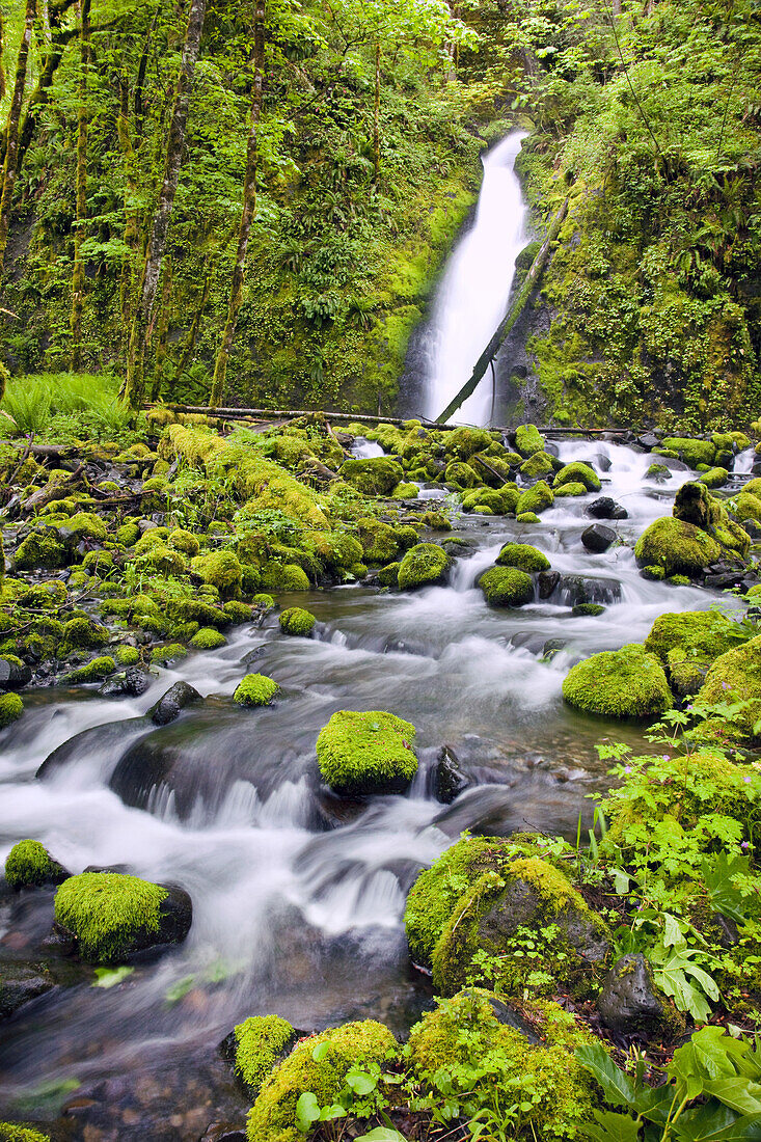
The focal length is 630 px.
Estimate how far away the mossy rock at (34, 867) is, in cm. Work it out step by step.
Edges: (5, 876), (70, 876)
Actual span: about 38.9 cm
Span in pixels = 70 - 5 = 65 px
Depth = focal length * actual span / span in pixels = 630 * 38.9 / 65 = 377.0 cm
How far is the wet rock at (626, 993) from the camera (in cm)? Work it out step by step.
Edges: (630, 953), (630, 1033)
Actual span: about 27.0 cm
Span in pixels = 1033 - 953 = 80 px
Depth = focal length * actual span / span in pixels = 630 * 27.0 / 80 = 212.6 cm
